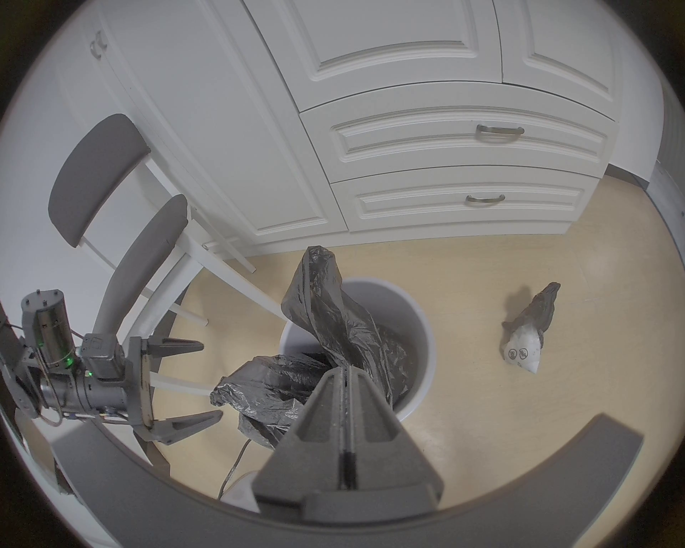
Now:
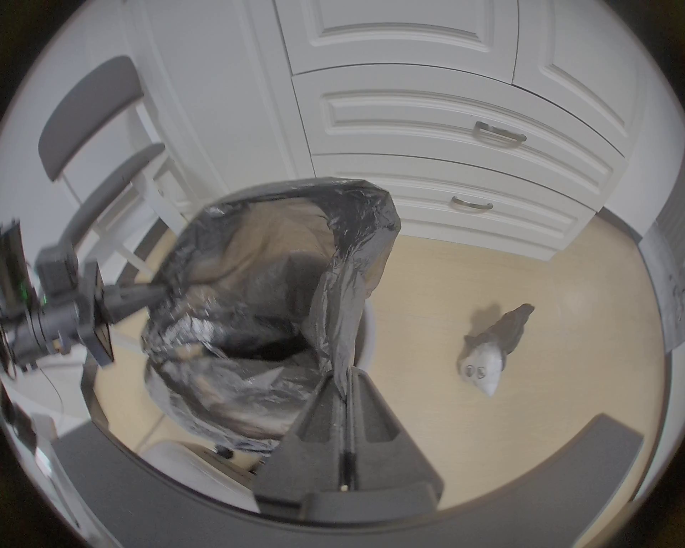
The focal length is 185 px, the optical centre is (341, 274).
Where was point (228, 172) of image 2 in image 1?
[252, 211]
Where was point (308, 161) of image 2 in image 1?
[328, 189]
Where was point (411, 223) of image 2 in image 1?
[434, 226]
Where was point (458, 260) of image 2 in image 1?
[482, 252]
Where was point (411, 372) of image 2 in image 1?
[460, 365]
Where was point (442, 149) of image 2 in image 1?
[450, 156]
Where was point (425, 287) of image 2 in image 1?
[457, 284]
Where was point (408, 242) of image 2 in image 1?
[434, 244]
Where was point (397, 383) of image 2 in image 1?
[448, 378]
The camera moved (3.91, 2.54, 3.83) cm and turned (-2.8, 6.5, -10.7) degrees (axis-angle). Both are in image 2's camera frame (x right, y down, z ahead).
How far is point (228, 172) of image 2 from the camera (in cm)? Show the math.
In image 1: (252, 211)
Lens distortion: too large to triangulate
Depth by eye: about 46.9 cm
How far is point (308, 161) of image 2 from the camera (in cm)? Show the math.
In image 1: (328, 189)
Lens distortion: too large to triangulate
Depth by eye: about 40.5 cm
